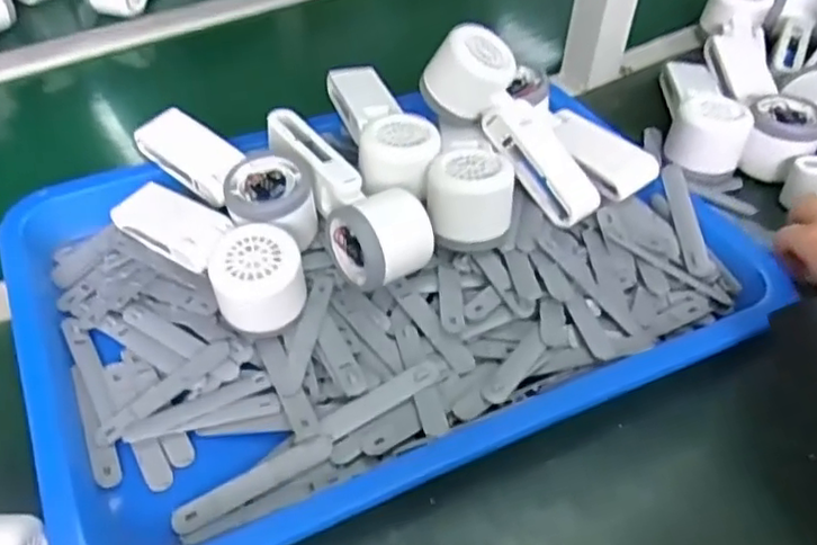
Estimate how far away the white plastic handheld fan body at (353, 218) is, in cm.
51.0
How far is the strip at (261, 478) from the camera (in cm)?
39.7
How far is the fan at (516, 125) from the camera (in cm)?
53.8
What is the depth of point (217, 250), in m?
0.457
